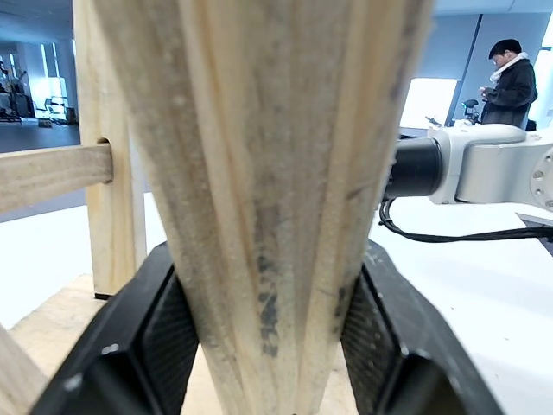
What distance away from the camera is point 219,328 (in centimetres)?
7.0

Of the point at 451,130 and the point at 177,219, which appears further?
the point at 451,130

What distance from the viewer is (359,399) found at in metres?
0.06

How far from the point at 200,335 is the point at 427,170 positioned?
0.20 m

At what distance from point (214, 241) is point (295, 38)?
0.04 metres

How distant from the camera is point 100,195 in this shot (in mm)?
204

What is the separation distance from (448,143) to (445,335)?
187 millimetres

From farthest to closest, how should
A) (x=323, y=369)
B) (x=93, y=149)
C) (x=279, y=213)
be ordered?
1. (x=93, y=149)
2. (x=323, y=369)
3. (x=279, y=213)

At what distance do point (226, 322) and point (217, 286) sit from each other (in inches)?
0.50

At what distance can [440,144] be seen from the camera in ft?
0.66

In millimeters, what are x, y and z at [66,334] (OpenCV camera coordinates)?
(-159, 86, 198)

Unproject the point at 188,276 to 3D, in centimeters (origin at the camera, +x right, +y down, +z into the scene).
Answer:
(-2.1, 1.3, 6.2)

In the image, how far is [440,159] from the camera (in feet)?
0.66

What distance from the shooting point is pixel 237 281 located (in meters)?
0.06

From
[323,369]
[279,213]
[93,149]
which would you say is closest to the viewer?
[279,213]

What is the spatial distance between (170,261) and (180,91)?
0.04 metres

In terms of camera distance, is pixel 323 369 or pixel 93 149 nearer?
pixel 323 369

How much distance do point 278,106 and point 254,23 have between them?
0.041 feet

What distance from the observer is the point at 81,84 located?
0.593 feet

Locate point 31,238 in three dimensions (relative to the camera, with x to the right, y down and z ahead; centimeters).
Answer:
(-30.7, 2.1, 32.7)

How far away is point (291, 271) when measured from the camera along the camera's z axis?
60 millimetres

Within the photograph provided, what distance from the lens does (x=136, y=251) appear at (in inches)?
8.64

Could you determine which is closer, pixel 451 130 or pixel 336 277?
pixel 336 277
